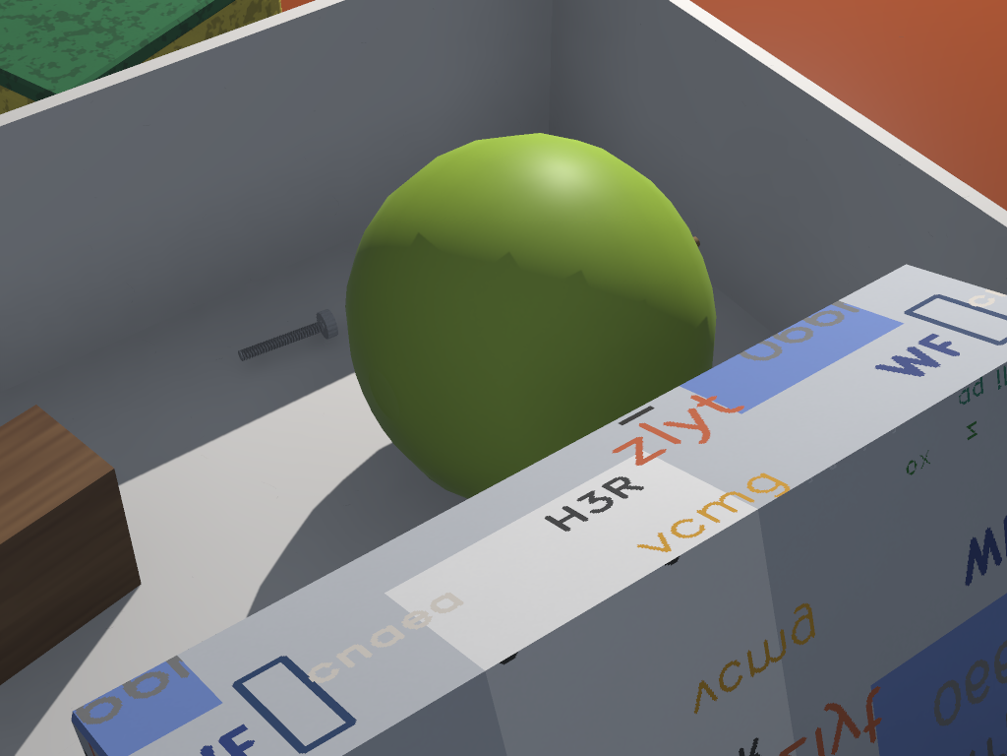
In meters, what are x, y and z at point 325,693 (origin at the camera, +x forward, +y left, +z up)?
(0.236, 0.025, -0.045)

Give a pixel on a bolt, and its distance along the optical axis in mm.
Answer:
[320,326], 416 mm

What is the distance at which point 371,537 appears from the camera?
1.220 feet

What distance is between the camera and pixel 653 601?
9.77 inches

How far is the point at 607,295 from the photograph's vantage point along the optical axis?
32.5 cm

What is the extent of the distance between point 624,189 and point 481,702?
0.136 metres

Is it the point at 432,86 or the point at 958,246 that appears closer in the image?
the point at 958,246

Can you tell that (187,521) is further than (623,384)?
Yes

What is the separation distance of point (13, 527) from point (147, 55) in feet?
0.570

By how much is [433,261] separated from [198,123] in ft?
0.311

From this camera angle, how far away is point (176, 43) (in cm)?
46.3

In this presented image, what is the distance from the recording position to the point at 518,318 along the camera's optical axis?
0.322m

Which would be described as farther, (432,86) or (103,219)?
(432,86)

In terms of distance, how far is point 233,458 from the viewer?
389 mm

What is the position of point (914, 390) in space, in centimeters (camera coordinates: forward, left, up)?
(27.7, -6.8, -0.2)

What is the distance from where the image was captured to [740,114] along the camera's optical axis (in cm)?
39.5

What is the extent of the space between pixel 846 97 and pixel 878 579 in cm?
25.7

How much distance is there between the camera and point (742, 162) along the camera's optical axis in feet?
1.318
